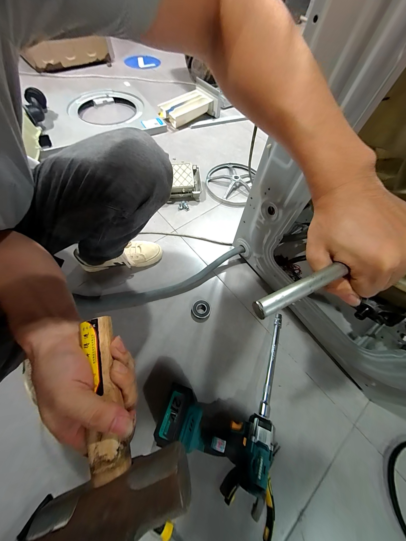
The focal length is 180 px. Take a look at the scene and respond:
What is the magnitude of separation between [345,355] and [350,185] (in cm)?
46.0

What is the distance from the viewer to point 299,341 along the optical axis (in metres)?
0.556

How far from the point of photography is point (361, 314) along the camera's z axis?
1.485ft

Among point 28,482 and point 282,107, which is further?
point 28,482

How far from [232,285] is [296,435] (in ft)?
1.382

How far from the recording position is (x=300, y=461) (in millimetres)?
426

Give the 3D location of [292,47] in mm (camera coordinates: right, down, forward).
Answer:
(79, -197, 160)

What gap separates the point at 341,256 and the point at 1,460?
2.417ft

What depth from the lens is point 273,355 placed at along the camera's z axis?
50.9cm

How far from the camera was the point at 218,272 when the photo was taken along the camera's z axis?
2.129 feet

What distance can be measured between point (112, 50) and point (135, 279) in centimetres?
192.5

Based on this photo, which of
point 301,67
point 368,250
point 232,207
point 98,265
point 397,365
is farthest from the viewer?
point 232,207

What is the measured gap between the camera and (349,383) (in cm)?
50.6

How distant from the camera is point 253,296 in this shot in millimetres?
619

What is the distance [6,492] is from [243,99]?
0.804 metres

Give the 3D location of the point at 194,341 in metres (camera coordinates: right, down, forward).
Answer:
(-0.026, 0.210, 0.535)

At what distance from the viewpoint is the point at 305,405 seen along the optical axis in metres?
0.481

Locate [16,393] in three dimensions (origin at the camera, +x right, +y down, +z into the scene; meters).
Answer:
(-0.473, 0.314, 0.460)

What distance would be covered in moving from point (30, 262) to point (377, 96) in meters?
0.482

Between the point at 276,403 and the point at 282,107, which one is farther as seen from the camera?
the point at 276,403

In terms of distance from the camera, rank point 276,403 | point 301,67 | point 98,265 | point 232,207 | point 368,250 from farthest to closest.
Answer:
point 232,207 → point 98,265 → point 276,403 → point 301,67 → point 368,250

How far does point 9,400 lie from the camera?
1.481 feet

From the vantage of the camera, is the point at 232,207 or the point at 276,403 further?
the point at 232,207
